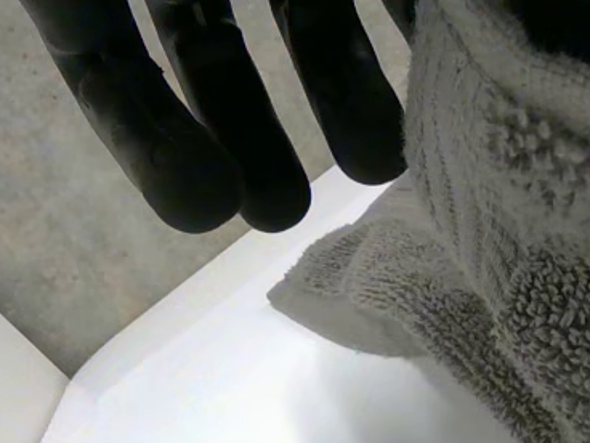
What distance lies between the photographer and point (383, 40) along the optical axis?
0.609 metres

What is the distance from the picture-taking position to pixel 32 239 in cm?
61.1

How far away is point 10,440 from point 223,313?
186 mm

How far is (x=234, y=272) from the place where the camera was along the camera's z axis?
53.3 centimetres

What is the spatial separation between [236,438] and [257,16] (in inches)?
16.55

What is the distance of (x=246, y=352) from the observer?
36.4 cm

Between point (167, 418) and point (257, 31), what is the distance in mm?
372

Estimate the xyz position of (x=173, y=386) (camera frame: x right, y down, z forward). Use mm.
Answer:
(-74, 102, 400)

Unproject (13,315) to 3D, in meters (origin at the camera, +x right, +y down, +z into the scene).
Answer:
(-0.261, 0.088, 0.622)

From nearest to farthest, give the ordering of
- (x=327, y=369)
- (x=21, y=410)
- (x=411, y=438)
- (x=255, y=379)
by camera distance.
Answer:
1. (x=411, y=438)
2. (x=327, y=369)
3. (x=255, y=379)
4. (x=21, y=410)

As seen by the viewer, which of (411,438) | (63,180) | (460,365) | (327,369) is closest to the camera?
(460,365)

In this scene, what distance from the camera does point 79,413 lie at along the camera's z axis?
1.622 feet

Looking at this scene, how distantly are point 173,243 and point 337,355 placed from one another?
1.222ft

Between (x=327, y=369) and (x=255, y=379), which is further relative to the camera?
(x=255, y=379)

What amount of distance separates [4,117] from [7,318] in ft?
0.609

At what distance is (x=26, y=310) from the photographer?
0.624 meters

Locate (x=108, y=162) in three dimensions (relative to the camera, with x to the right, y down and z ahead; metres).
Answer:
(-0.169, -0.054, 0.605)

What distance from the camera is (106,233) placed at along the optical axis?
61.8cm

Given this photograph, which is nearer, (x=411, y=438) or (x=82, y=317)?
(x=411, y=438)

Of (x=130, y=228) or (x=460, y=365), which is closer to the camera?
(x=460, y=365)

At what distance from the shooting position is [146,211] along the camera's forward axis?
618mm

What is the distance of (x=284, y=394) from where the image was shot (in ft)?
0.943

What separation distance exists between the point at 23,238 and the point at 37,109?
0.387 feet
